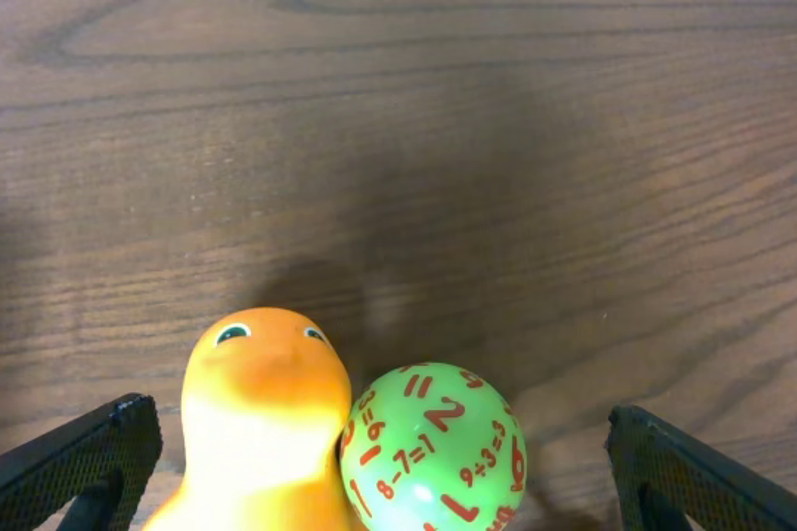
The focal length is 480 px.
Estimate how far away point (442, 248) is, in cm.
22.9
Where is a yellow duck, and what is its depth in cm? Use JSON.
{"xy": [267, 385], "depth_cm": 15.3}
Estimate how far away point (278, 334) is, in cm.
16.2
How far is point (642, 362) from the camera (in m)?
0.214
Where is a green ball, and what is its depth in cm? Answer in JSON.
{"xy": [434, 465], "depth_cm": 14.4}
